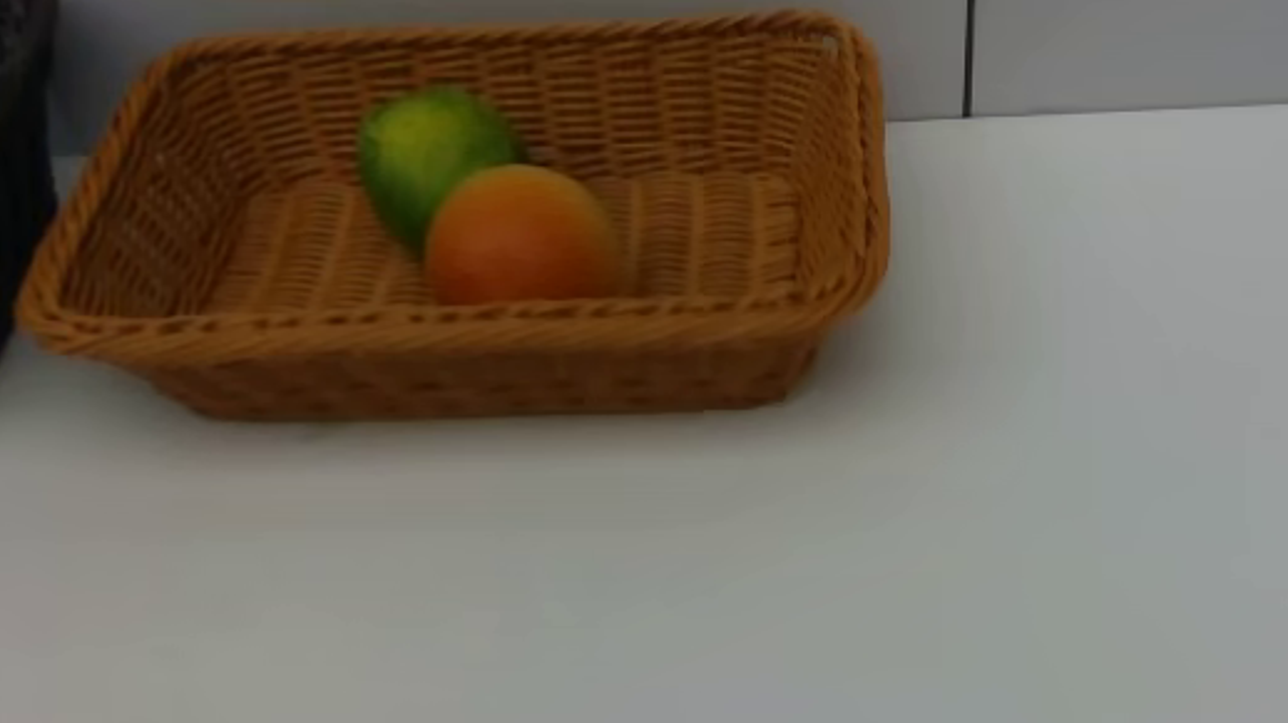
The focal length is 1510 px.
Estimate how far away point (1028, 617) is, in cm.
48.0
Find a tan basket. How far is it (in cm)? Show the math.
Position in the image: (488, 376)
Edge pixels: (47, 240), (889, 204)
Span in the image = √((889 - 47)² + (240 - 204)²) = 843 px
Actual span ≈ 29.4 cm
Distance = focal length × actual span / span in the image = 1510 × 29.4 / 843 = 52.7 cm
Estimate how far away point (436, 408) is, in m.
0.546
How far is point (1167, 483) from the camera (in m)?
0.517
